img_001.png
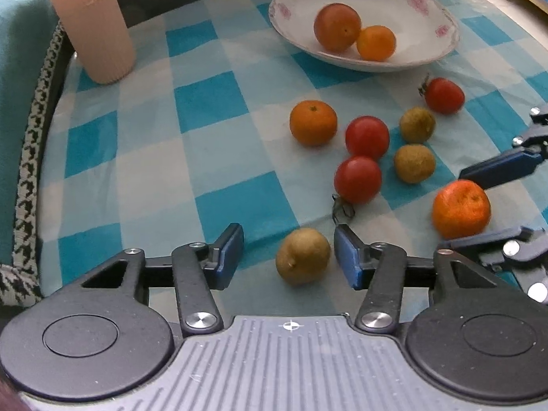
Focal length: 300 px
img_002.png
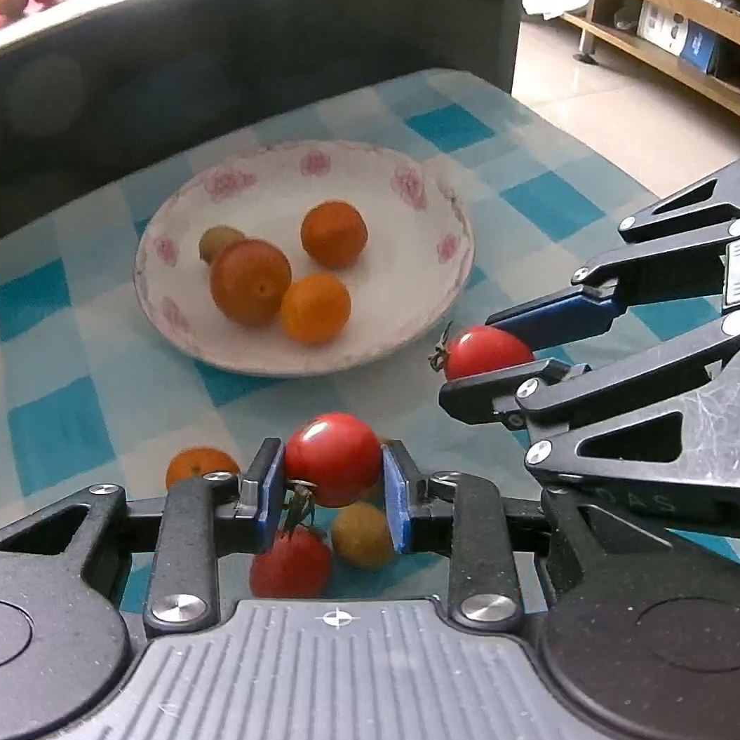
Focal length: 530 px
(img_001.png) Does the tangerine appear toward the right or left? Right.
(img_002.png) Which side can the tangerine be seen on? Left.
